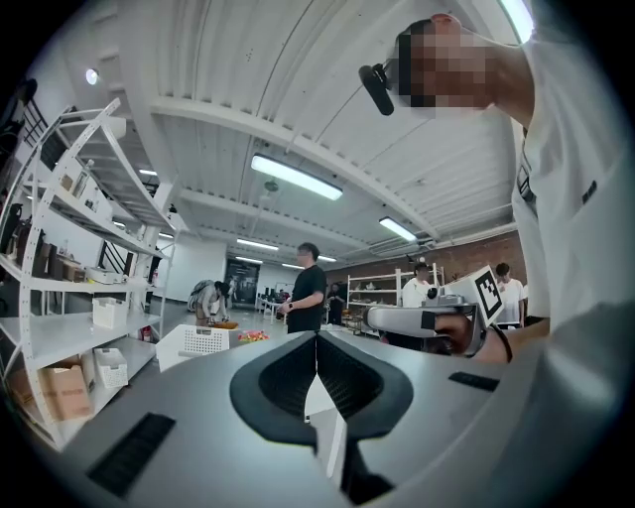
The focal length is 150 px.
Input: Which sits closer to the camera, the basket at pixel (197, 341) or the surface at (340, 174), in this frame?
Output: the basket at pixel (197, 341)
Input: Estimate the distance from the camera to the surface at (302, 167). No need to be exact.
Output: 2.0m
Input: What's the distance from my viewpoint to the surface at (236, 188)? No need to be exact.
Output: 2.5m
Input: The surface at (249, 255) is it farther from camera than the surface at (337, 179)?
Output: yes
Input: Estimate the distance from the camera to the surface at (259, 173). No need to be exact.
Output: 2.2m
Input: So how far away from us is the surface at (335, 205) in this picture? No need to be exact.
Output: 3.0m
